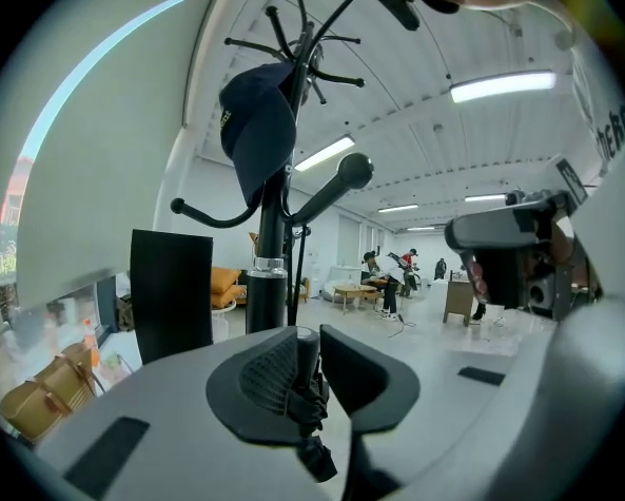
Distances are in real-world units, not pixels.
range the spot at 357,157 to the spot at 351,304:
365 centimeters
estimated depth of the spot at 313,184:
368 centimeters
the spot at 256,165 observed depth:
15 centimeters
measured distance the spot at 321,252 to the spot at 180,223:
308 centimeters
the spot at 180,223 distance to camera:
208 centimeters
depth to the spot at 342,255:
455 centimeters
